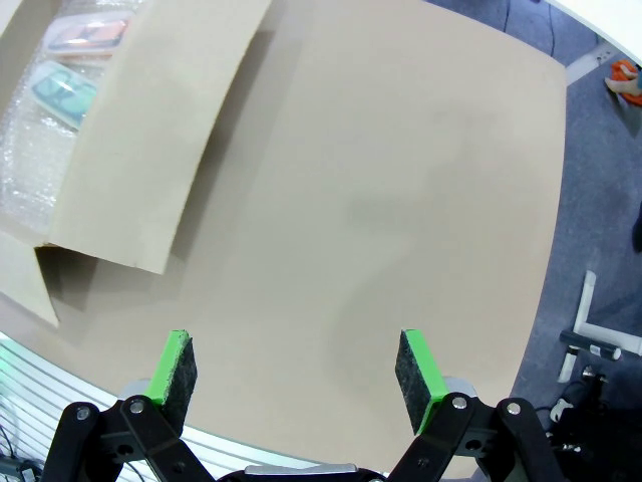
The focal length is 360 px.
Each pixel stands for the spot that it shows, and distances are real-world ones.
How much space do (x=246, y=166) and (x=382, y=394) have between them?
11.63 inches

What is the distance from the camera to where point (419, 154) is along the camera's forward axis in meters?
0.389

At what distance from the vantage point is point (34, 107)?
34.3 cm

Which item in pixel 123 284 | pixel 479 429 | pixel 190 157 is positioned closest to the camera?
pixel 479 429

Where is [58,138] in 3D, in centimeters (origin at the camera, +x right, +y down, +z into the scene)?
(-32.8, -13.7, 35.3)

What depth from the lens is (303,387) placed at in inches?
14.99

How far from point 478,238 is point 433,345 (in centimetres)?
13.3

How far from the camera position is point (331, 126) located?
1.269 ft

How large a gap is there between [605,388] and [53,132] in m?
1.932

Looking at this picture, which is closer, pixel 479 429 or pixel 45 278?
pixel 479 429

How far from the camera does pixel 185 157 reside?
30.0 cm

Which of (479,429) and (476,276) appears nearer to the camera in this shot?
(479,429)

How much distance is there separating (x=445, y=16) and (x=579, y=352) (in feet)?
4.861

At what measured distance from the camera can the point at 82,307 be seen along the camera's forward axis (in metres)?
0.376

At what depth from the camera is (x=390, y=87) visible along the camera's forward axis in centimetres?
39.0

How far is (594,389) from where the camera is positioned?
117.8cm

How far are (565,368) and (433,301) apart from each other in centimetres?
131.7

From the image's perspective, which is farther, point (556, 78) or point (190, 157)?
point (556, 78)

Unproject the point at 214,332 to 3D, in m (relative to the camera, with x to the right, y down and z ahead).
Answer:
(-0.118, 0.093, 0.380)

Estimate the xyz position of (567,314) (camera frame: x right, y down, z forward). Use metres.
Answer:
(1.022, 0.277, 1.251)

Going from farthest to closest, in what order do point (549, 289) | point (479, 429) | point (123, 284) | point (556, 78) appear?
1. point (549, 289)
2. point (556, 78)
3. point (123, 284)
4. point (479, 429)

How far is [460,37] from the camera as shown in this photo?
39.6 centimetres

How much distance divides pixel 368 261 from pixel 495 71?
0.300 meters
